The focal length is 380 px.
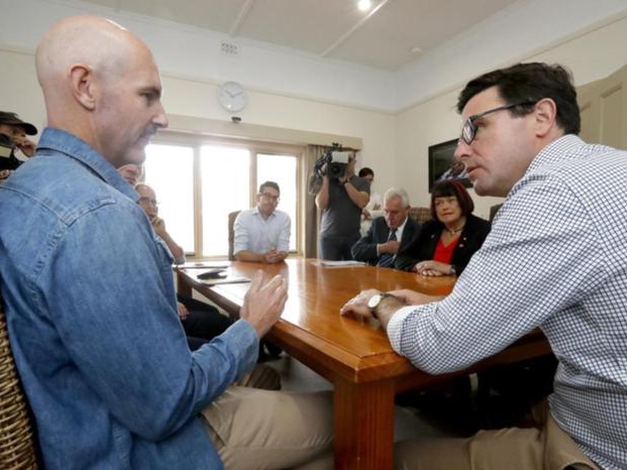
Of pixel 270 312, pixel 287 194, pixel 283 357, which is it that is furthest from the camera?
pixel 287 194

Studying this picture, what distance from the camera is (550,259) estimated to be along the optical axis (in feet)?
1.97

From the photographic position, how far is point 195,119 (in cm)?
399

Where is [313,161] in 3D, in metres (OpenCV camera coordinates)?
(0.00, -0.92, 4.79)

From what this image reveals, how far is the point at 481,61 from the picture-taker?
156 inches

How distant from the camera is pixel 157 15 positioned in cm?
371

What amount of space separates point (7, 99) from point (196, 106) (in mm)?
1593

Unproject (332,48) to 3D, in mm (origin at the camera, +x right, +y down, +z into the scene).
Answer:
(223, -2155, 4419)

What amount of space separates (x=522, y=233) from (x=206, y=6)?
3885 mm

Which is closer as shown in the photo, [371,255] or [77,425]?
[77,425]

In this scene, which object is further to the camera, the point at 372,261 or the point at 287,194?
the point at 287,194

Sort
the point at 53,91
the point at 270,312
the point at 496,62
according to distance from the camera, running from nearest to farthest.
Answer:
the point at 53,91 → the point at 270,312 → the point at 496,62

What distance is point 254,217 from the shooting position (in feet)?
10.2

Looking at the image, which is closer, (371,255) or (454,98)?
(371,255)

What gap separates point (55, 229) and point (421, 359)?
0.60 m

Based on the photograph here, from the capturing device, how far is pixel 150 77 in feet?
2.27

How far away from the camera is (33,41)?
11.0 ft

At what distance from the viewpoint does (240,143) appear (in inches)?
180

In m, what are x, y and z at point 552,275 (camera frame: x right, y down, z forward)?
(0.38, 0.06, 0.60)

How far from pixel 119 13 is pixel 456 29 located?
3395 mm

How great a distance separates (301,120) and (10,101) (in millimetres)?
2811

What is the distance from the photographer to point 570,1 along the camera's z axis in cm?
321

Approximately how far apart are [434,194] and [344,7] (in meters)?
2.38
